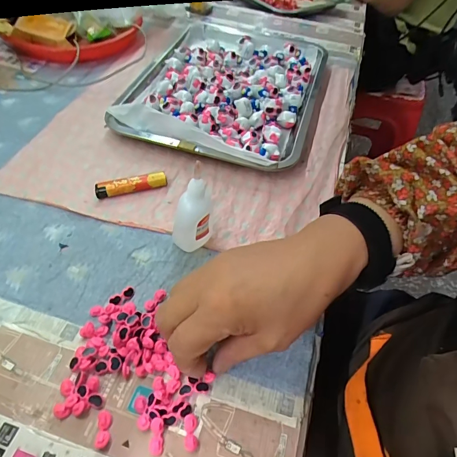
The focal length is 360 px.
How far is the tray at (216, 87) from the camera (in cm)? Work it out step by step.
Opposite edges: (108, 107), (300, 155)
Physical span ≈ 29.3 cm
Span in the image = √((300 - 108)² + (155 - 107)²) = 198 px
Distance = focal length · physical span / span in the image = 360 · 29.3 / 198 = 53.3 cm
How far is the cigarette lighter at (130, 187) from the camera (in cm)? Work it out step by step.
Opposite edges: (95, 191), (166, 178)
Physical span ≈ 8.4 cm
Span in the image = √((166 - 95)² + (191 - 178)²) = 72 px
Distance = focal length · physical span / span in the image = 360 · 8.4 / 72 = 42.0 cm
